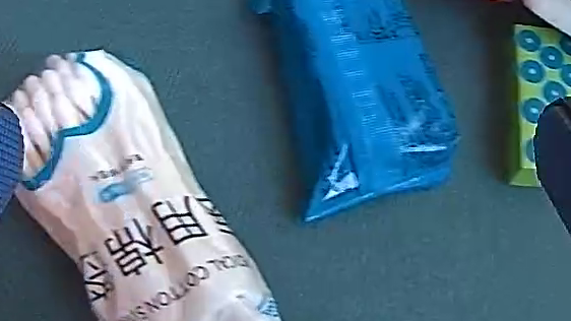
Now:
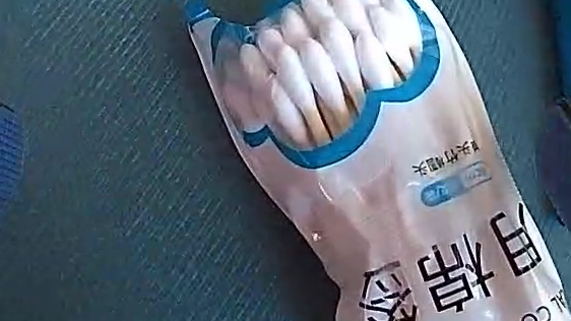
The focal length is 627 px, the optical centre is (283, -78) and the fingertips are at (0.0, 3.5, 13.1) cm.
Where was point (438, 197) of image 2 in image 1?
[111, 195]
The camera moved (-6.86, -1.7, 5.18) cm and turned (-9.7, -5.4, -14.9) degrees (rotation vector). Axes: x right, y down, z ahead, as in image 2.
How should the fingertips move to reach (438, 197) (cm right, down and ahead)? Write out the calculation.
In image 1: (111, 195)
Lens distortion: too large to triangulate
Depth by eye ≈ 10.1 cm
Right of the camera ≈ 2.7 cm
Down from the camera ≈ 4.9 cm
From the fingertips = (right, down, depth) − fingertips = (2.7, 4.9, 10.1) − (0.0, 3.5, 13.1) = (2.7, 1.4, -3.0) cm
If I closed now, would that point be between the fingertips? maybe
